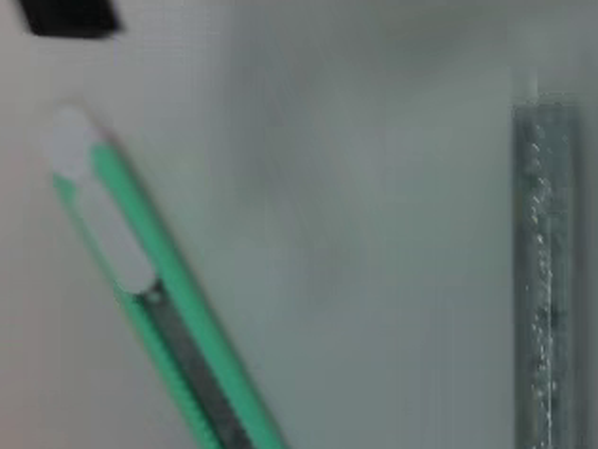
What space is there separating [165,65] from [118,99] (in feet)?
0.045

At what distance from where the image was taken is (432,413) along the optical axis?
0.777 feet

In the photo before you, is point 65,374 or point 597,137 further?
point 65,374

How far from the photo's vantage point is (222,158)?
262 mm

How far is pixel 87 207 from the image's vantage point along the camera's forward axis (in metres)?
0.258

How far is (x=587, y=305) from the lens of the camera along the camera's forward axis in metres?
0.229

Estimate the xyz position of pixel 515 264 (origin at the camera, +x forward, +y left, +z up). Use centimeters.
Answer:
(22.6, -4.3, -0.8)

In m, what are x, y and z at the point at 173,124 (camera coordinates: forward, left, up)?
(0.267, 0.029, 0.023)

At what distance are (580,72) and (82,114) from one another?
113 mm

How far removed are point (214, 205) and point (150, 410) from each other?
0.155 feet

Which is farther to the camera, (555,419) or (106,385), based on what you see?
(106,385)

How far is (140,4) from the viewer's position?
27.5cm

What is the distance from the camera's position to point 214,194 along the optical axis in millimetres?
261

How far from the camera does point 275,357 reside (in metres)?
0.250

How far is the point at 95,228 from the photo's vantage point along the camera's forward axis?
0.842ft

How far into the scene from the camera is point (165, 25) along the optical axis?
272 millimetres

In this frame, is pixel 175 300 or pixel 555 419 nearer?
pixel 555 419

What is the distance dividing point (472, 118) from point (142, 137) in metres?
0.077

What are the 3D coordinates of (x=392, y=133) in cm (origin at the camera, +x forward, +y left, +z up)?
(25.0, -2.0, 2.0)

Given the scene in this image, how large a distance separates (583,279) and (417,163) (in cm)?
4.4

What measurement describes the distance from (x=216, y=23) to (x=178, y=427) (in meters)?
0.092
